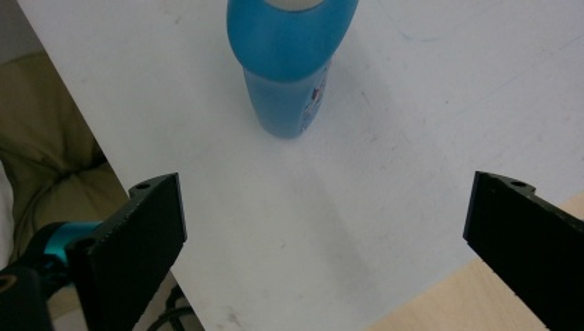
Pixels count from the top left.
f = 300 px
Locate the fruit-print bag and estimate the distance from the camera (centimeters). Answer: no fruit-print bag visible
